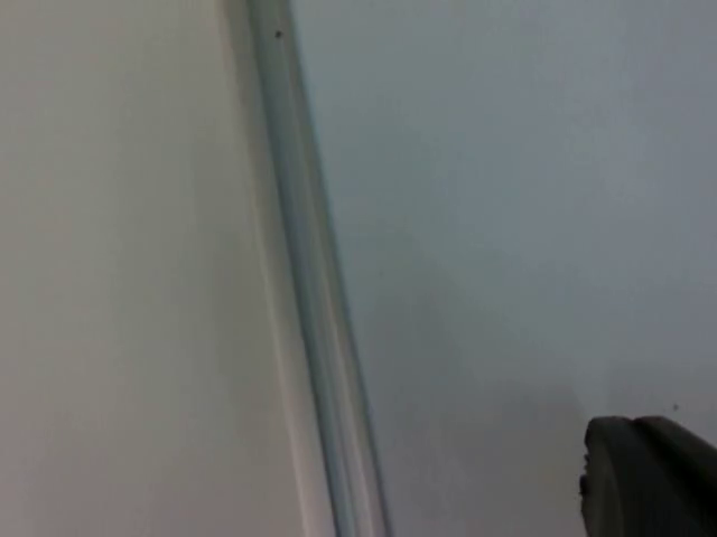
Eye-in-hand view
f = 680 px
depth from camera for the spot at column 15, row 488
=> around 0.163 metres
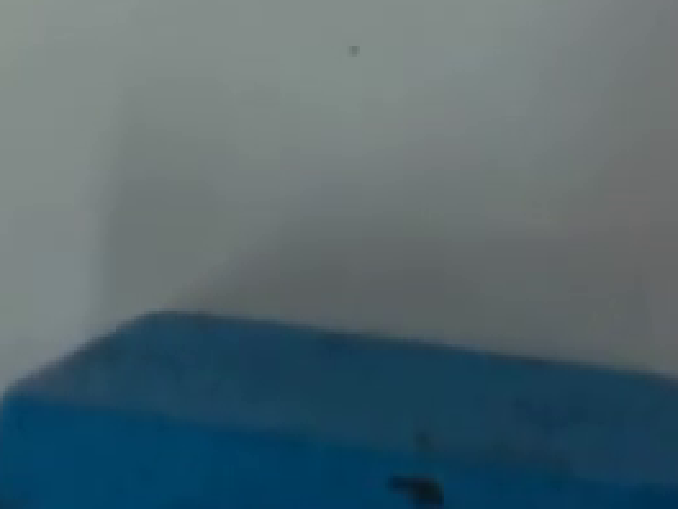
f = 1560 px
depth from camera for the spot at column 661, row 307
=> around 0.149 metres
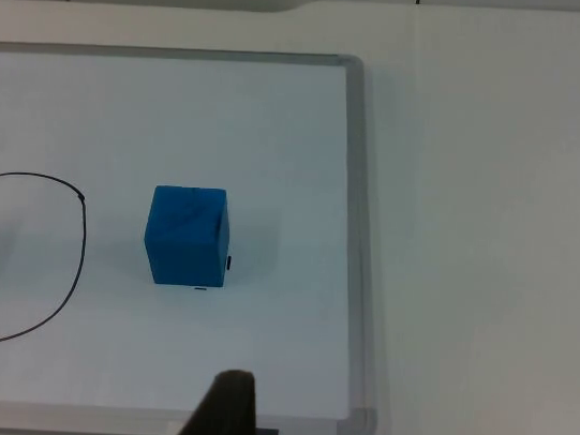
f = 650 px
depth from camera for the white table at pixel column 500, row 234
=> around 0.501 metres
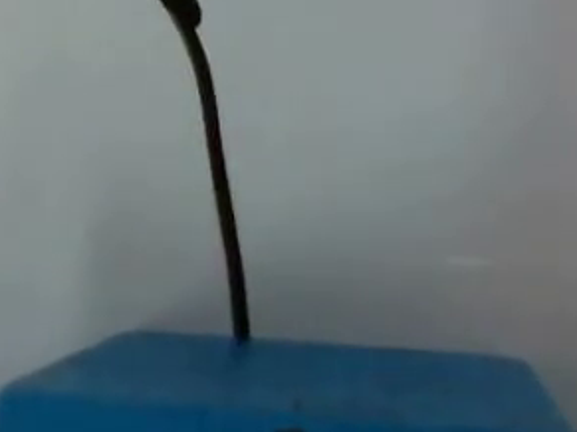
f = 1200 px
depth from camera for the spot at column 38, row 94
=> around 0.161 metres
